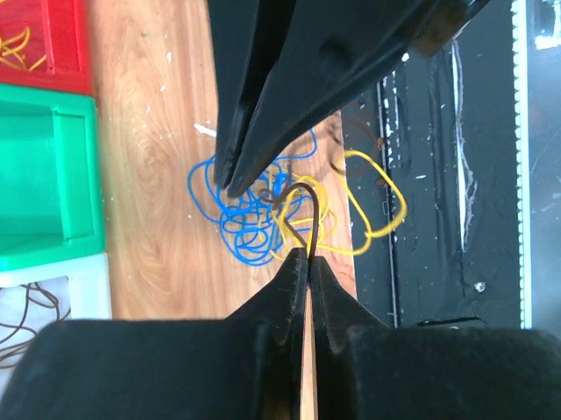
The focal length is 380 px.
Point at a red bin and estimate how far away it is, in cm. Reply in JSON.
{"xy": [54, 17], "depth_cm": 26.1}
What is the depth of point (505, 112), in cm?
33.3
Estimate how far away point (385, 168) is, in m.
0.340
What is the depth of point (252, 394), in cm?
3.5
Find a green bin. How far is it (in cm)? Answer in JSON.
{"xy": [16, 177], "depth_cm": 31.1}
